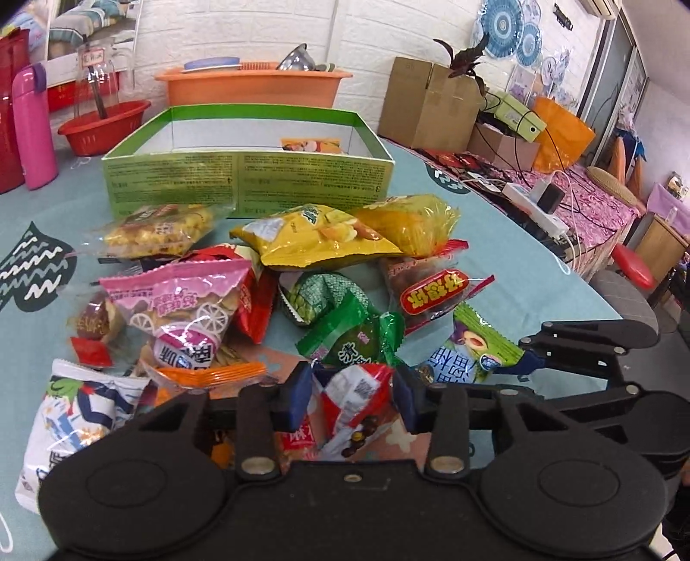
[INFO] foreground pick, the surface at (289, 243) vs the red-and-white packet located at (352, 408): the red-and-white packet located at (352, 408)
[INFO] measured depth of the surface at (510, 164): 87 cm
[INFO] distance from the surface at (421, 131) to the red-and-white packet located at (352, 408): 81 cm
[INFO] depth reading for the surface at (526, 244): 35 cm
[INFO] the surface at (580, 217) or the surface at (327, 43) in front: the surface at (327, 43)
[INFO] camera depth of the surface at (421, 131): 75 cm
